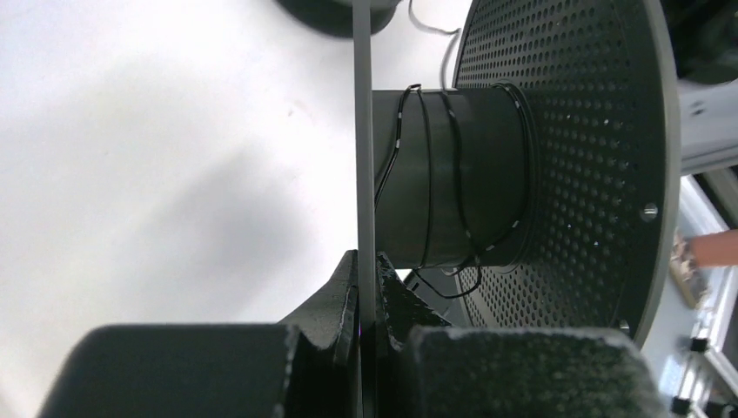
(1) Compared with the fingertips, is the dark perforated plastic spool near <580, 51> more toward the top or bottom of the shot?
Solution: top
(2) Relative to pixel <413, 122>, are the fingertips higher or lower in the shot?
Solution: lower
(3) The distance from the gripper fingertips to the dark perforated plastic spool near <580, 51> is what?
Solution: 0.101 metres
